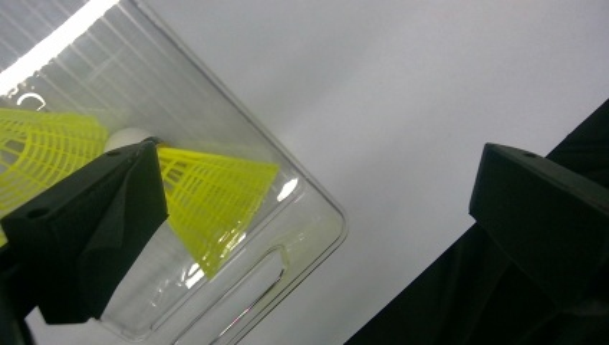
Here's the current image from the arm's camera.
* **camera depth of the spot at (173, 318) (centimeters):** 20.1
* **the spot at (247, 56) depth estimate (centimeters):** 17.4
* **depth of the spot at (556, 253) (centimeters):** 6.7
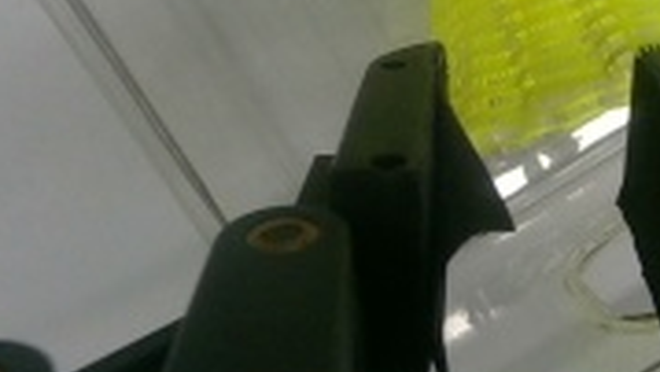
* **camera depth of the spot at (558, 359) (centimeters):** 17.8
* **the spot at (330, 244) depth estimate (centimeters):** 7.8
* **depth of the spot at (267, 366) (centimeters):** 6.5
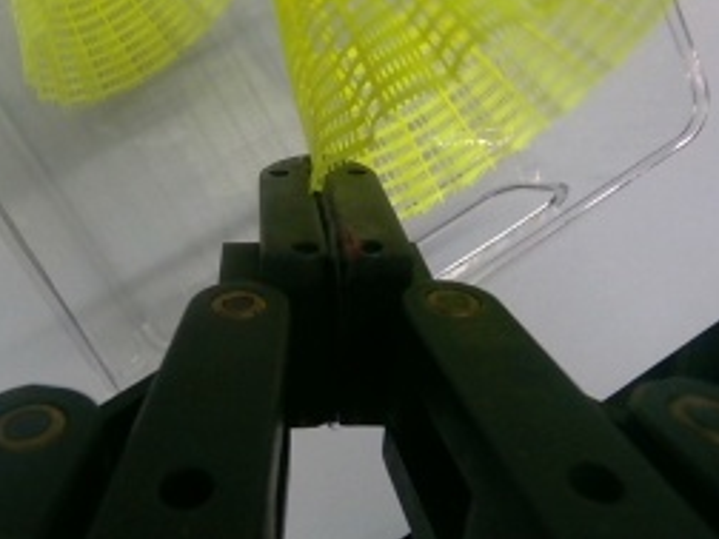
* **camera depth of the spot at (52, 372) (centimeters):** 18.9
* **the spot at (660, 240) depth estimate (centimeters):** 26.5
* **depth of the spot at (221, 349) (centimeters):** 7.1
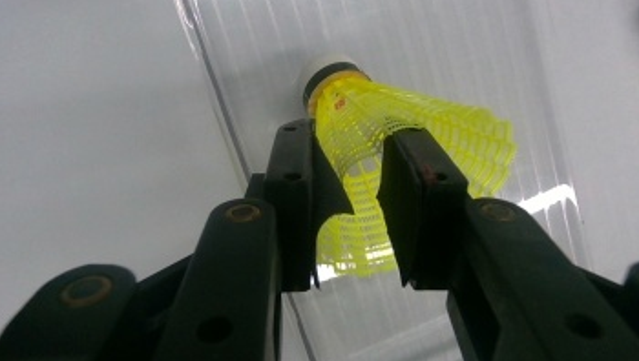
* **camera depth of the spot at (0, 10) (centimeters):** 14.8
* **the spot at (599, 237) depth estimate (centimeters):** 20.9
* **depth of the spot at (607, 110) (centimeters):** 20.1
